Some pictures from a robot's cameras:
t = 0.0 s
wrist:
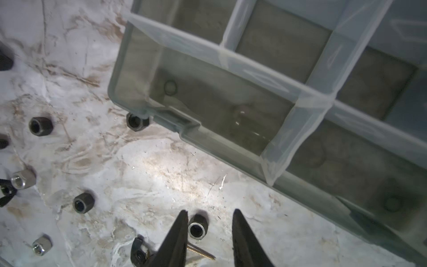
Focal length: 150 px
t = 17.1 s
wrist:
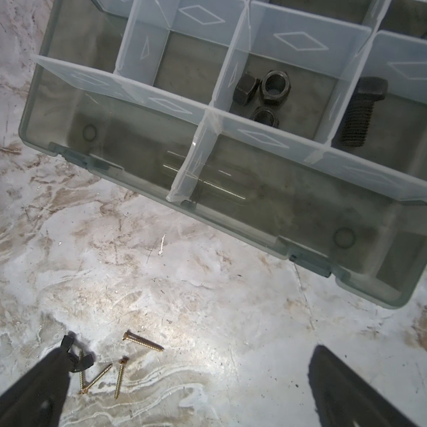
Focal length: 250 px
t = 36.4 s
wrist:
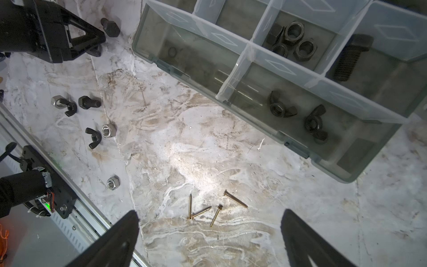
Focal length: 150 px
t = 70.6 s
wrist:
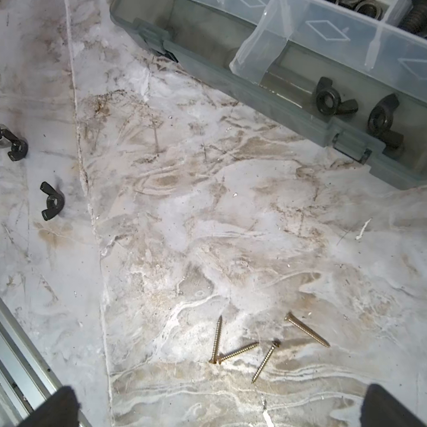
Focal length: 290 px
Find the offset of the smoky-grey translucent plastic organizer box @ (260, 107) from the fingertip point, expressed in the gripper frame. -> In the tool frame, the smoky-grey translucent plastic organizer box @ (260, 107) is offset from the fingertips by 3.6 cm right, 6.6 cm up and 19.7 cm forward.
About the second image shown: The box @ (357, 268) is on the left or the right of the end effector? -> Compared with the jaws, the box @ (357, 268) is off to the right.
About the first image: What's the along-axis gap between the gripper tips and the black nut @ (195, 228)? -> Measured along the approach axis, the fingertips are short of the black nut @ (195, 228) by 4.6 cm.
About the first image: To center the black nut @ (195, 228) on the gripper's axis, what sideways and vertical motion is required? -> Centering the claw on the black nut @ (195, 228) means moving it 1.5 cm left and 8.3 cm down.
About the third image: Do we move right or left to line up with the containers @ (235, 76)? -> The lateral correction needed for the containers @ (235, 76) is to the right.
